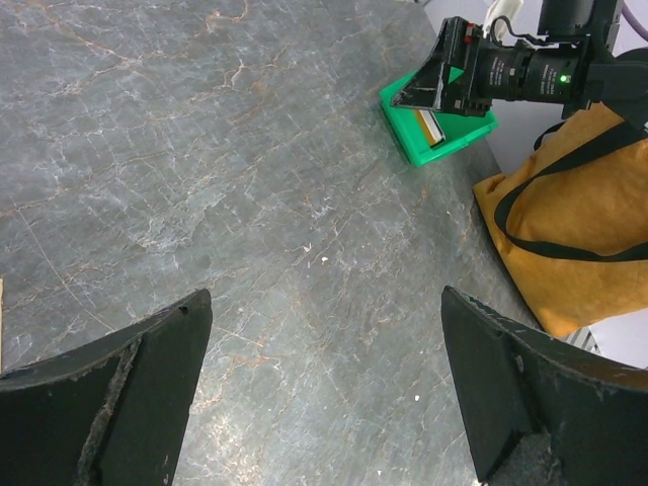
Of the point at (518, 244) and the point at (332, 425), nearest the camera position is the point at (332, 425).
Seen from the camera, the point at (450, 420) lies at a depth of 50 cm.
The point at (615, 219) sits 52 cm from the camera.
